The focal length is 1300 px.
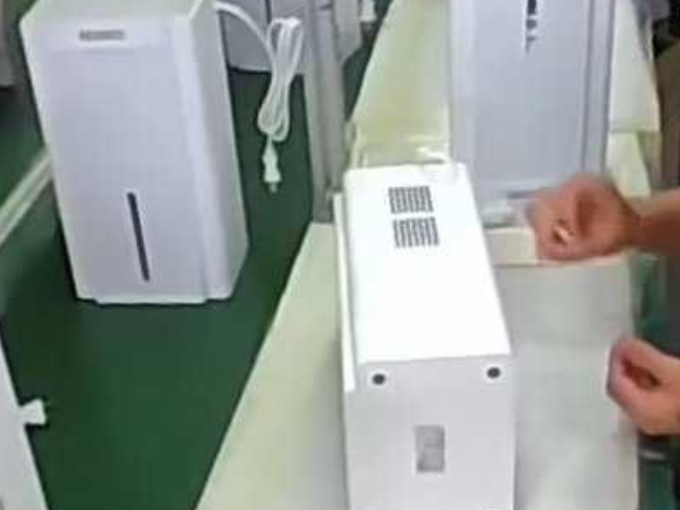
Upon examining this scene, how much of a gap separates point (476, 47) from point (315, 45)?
0.191 m

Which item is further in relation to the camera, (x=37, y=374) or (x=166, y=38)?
(x=37, y=374)

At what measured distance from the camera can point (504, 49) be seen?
157.2 centimetres

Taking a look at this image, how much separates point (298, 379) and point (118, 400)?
0.785ft

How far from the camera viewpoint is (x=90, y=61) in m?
1.395

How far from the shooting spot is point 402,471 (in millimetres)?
1119

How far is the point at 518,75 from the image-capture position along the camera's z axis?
1.583 metres

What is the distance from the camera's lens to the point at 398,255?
1207mm

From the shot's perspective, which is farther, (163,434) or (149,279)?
(149,279)

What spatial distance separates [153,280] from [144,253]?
1.50 inches

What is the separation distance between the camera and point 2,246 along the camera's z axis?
170.5cm

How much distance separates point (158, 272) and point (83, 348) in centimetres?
17.1

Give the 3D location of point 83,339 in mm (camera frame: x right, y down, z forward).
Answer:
(-323, 107, 1627)

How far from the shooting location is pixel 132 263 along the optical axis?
4.970 feet

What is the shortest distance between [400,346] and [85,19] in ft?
1.801

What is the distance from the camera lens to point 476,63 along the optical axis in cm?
158.6

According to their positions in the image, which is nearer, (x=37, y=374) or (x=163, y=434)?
(x=163, y=434)

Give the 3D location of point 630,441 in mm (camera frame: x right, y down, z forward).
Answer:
(272, 175, 1226)

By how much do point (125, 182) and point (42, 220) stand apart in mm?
314

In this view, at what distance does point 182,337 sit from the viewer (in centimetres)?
160.9

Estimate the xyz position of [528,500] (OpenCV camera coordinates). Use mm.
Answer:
(169, 220, 1165)
